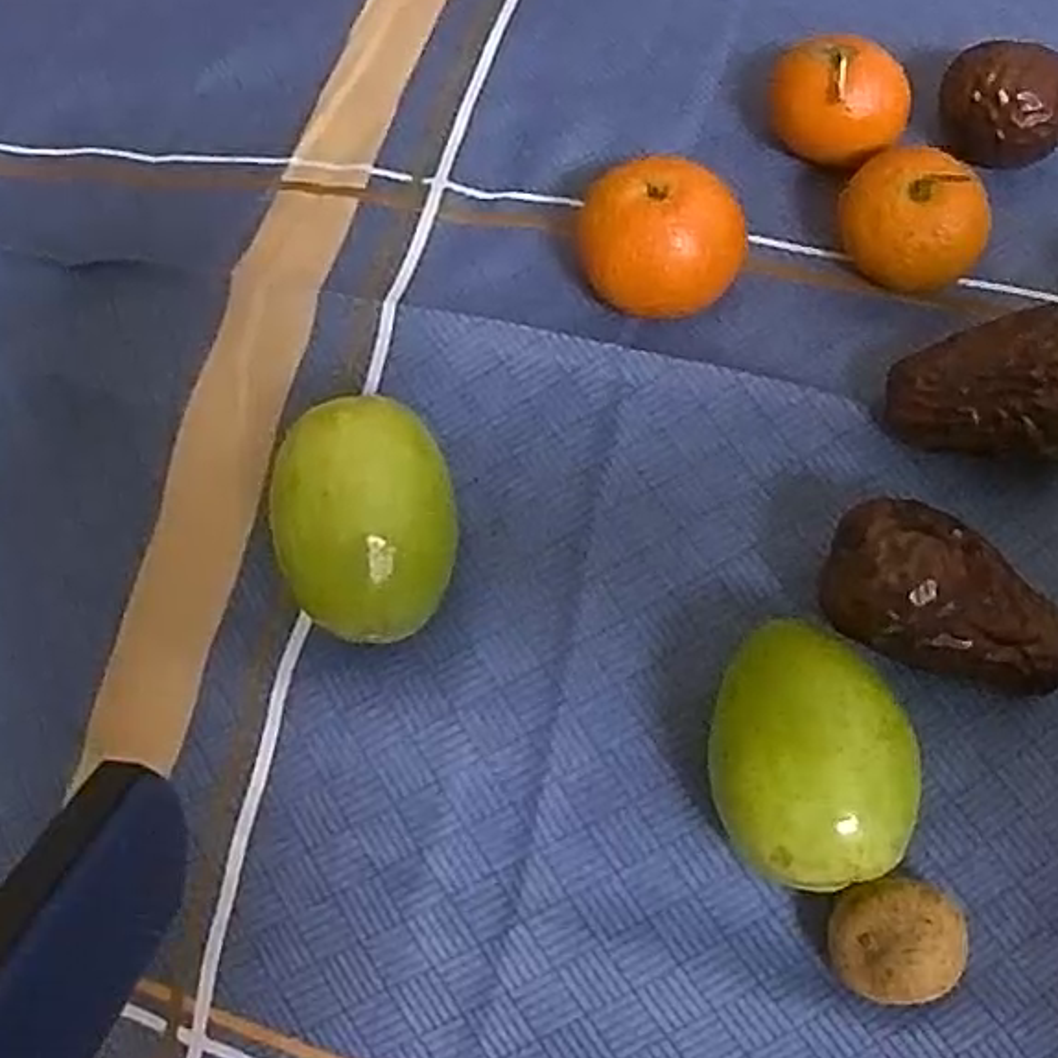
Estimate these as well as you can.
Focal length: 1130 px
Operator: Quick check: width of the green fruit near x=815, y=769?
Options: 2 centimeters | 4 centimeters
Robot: 4 centimeters
